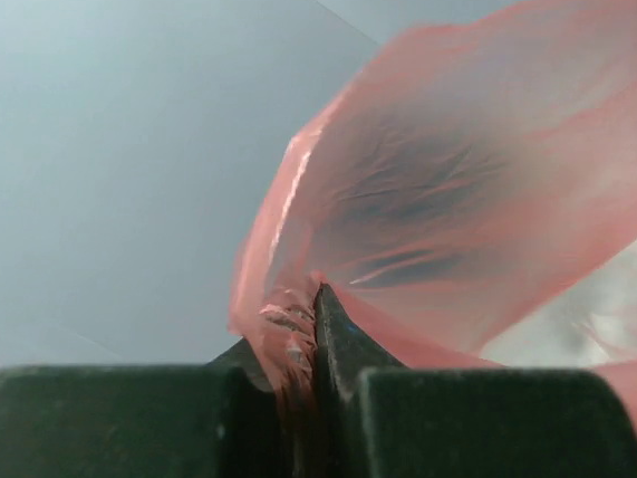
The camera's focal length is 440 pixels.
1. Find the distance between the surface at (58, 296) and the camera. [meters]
0.667 m
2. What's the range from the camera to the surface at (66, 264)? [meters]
0.680 m
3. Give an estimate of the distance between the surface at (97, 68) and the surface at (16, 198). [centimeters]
26.1 cm
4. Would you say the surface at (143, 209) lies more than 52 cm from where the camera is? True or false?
true
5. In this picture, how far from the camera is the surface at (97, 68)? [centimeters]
75.6 cm
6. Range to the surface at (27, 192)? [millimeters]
686 mm
